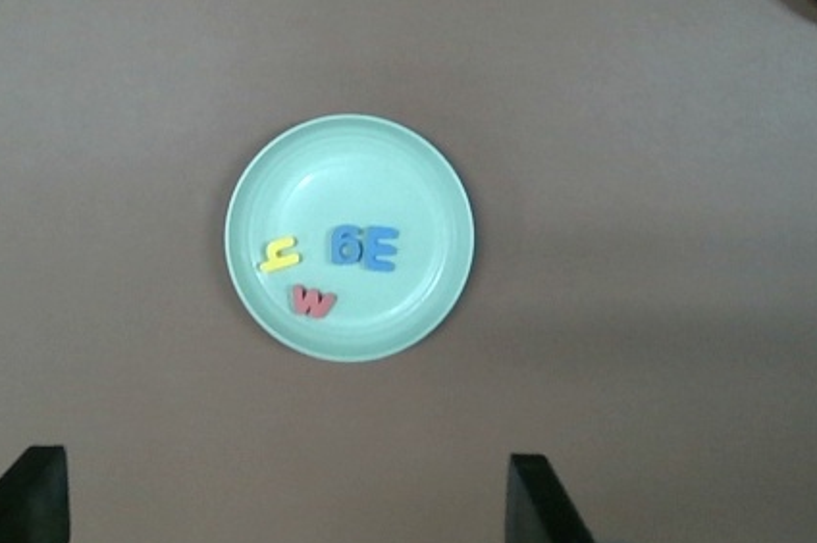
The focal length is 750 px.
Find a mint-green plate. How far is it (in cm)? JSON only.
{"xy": [349, 170], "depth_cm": 61.8}
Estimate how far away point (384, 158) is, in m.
0.616
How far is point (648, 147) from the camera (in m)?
0.620
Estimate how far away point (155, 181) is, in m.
0.624
